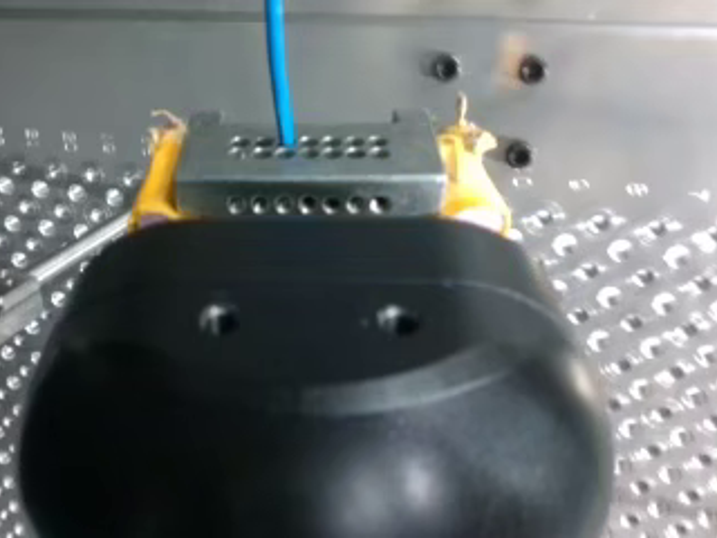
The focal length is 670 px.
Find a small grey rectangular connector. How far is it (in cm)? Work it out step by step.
Position in the image: (361, 169)
Opposite edges: (179, 165), (442, 162)
Apparent span = sqrt((442 - 179)**2 + (165 - 162)**2) = 263 px
True span ~ 5.7 cm
Distance = focal length * true span / apparent span = 670 * 5.7 / 263 = 14.5 cm
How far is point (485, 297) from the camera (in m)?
0.095
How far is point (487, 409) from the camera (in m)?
0.084
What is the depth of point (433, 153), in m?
0.147
